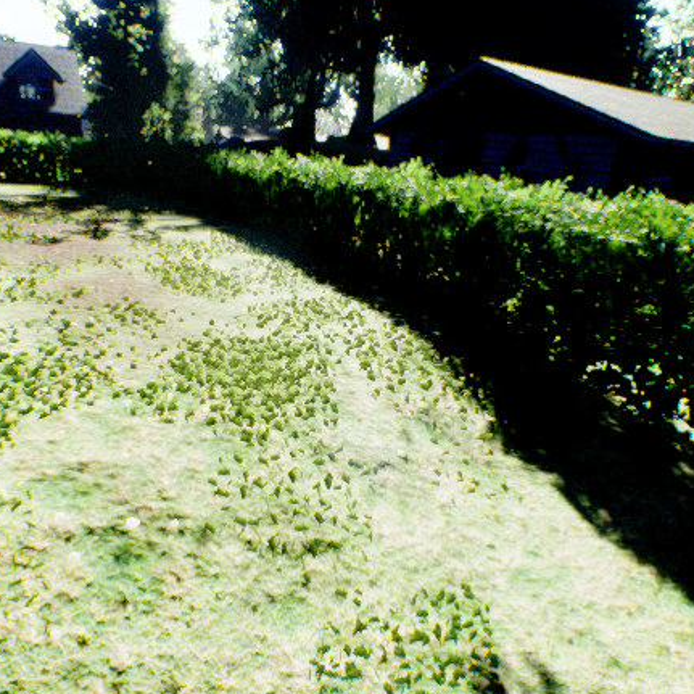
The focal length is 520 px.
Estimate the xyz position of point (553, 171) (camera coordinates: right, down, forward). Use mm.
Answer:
(6216, -5339, 16122)

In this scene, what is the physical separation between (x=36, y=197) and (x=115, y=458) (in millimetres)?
19020

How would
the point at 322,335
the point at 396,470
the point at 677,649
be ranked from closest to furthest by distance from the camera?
the point at 677,649
the point at 396,470
the point at 322,335

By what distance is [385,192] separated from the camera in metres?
11.2

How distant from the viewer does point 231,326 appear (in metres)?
7.93

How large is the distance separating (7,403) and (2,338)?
2.12 m

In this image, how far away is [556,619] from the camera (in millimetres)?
4485

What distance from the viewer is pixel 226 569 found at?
406 centimetres

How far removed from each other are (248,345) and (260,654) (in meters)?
4.22

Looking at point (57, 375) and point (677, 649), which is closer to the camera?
point (677, 649)

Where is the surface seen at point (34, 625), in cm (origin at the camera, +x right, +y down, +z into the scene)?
(-212, 189, 336)

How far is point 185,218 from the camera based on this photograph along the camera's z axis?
1818cm

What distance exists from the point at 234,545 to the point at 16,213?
1730cm

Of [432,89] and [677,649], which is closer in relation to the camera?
[677,649]

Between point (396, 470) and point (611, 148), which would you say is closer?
point (396, 470)

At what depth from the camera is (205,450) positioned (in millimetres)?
4932

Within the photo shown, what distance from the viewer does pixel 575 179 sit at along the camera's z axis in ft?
51.0

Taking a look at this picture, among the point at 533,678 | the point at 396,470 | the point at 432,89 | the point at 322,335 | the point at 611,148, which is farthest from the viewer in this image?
the point at 432,89

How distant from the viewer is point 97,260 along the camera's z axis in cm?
1141

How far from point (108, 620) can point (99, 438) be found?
1769 millimetres

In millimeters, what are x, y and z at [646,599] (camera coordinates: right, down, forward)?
(2672, 2272, 4821)

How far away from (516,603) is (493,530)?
0.81 meters

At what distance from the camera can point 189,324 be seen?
780 cm
